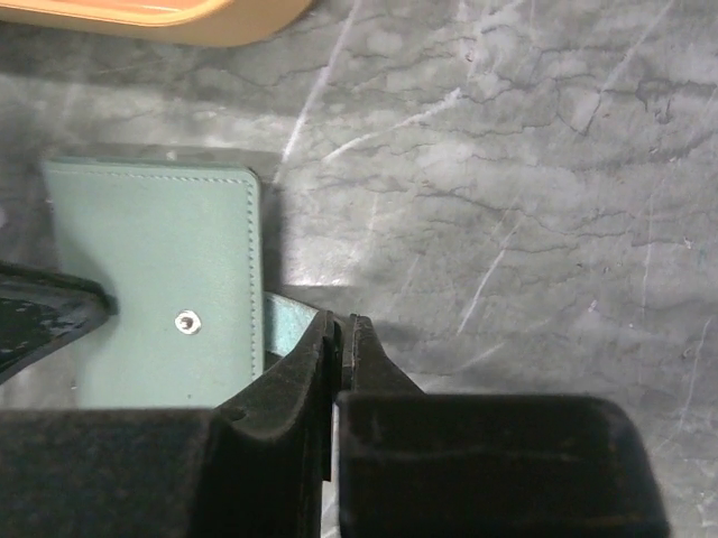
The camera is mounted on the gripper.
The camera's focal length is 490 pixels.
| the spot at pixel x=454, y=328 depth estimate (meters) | 0.16 |
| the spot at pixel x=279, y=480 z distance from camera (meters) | 0.05 |
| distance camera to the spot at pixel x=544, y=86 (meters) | 0.14 |
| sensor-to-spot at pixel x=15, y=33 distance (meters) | 0.17 |
